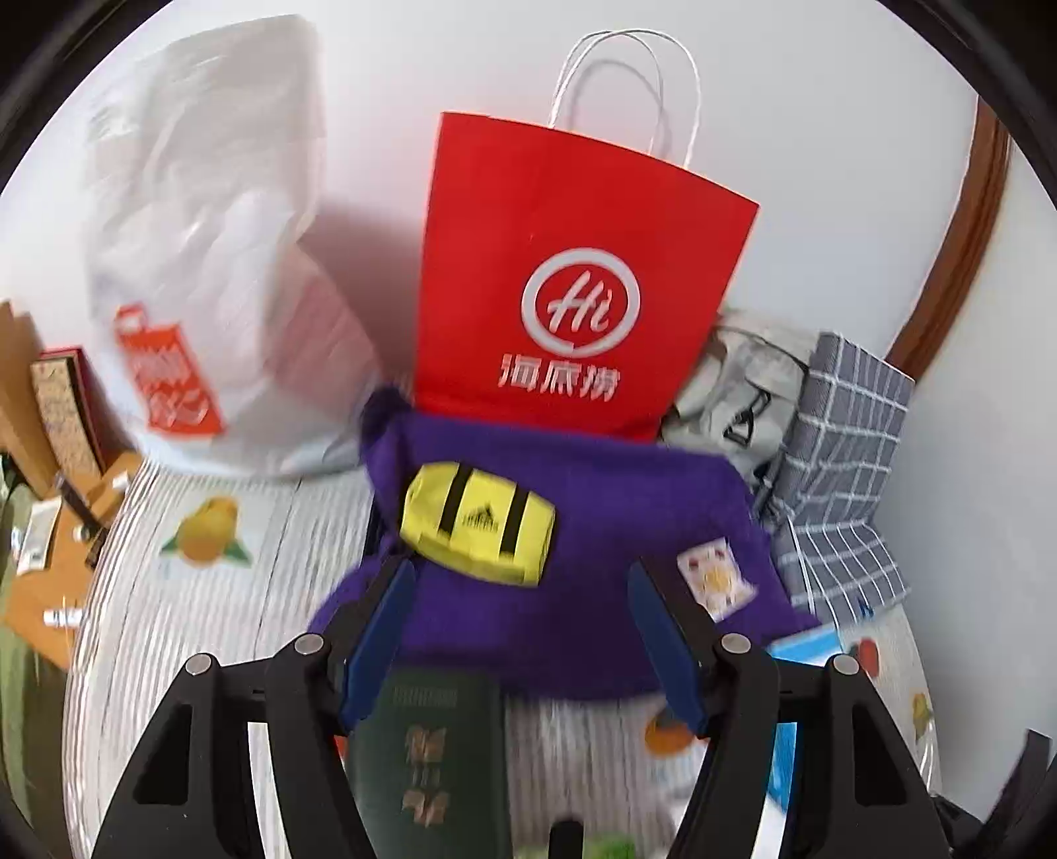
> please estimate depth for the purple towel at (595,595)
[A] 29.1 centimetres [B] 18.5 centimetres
A
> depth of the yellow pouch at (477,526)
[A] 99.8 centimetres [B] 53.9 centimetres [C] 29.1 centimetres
C
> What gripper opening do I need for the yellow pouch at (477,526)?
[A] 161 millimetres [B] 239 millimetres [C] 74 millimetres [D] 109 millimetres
D
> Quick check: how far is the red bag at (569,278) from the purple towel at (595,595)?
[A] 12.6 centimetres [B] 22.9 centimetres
B
